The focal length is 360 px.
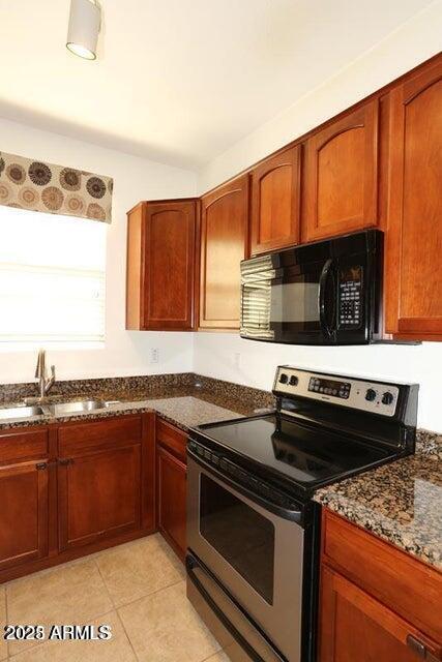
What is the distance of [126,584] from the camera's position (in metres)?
1.88

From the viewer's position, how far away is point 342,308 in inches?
52.8

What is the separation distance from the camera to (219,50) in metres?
1.64

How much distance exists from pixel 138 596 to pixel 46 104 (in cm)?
272

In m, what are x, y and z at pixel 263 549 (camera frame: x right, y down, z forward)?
(0.15, 0.77, 1.27)

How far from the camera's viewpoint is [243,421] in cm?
189

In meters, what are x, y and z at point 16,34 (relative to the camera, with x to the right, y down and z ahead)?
(-0.90, -1.30, 1.58)

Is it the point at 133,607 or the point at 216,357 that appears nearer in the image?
the point at 133,607

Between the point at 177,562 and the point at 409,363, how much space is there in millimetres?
1665

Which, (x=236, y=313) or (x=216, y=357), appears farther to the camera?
(x=216, y=357)

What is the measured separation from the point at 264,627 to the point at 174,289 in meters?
1.85

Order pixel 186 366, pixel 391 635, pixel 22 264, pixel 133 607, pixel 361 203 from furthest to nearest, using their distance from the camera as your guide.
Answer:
pixel 186 366
pixel 22 264
pixel 133 607
pixel 361 203
pixel 391 635

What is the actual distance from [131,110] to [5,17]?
0.72 meters

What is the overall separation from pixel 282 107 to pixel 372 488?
6.69 ft

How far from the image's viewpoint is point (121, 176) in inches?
105

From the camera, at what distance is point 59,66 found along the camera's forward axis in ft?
5.78

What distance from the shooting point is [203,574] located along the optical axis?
1595 mm

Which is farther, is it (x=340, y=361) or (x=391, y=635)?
(x=340, y=361)

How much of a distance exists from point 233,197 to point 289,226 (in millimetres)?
547

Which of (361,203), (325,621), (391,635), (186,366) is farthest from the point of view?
(186,366)

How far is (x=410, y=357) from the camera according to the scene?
1.54 meters

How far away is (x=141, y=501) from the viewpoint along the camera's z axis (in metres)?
2.19

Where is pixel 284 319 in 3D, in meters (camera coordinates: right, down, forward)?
(0.28, -0.05, 1.61)
